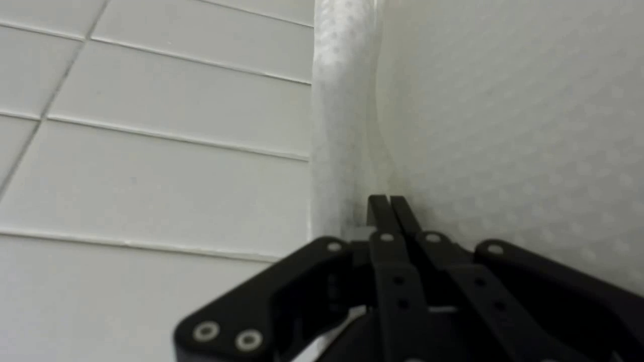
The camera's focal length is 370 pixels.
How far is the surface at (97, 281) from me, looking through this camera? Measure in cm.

19.8cm

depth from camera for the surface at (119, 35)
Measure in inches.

11.3in

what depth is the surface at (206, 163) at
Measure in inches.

9.8in

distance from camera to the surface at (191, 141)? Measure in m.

0.254m

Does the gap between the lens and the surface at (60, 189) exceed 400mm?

no

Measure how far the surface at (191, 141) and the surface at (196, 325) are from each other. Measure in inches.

7.5in

